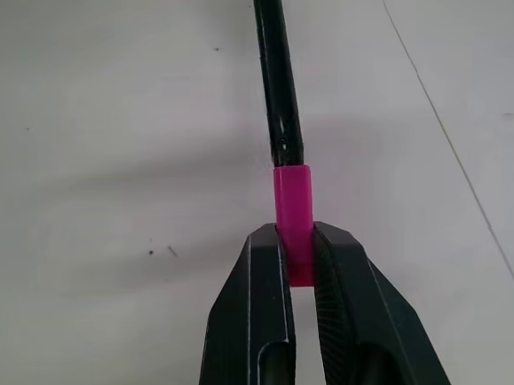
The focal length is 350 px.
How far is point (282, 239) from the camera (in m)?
0.090
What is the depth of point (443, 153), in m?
0.221
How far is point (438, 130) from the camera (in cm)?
22.6
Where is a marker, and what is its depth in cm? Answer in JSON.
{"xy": [278, 88], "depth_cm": 9.4}
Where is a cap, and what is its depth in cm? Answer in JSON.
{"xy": [295, 208], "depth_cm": 9.1}
